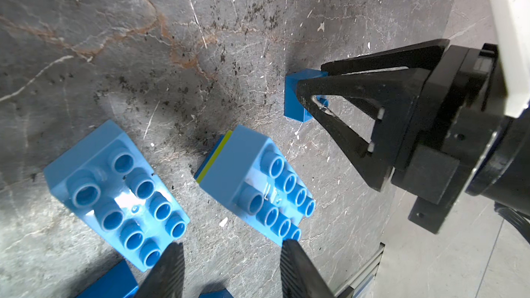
How far in the gripper's pointing direction does the small blue brick @ (x=101, y=177) lie beyond the fingertips?

~1.6 cm

The small blue brick @ (x=101, y=177) — how much sideways and how much up or down to line up?

left by 5.2 cm; up by 2.3 cm

Work out where to send the fingers, relative to themselves, to reach the blue square studded brick @ (x=246, y=176).

right by 0.6 cm; up by 2.0 cm; forward by 2.0 cm

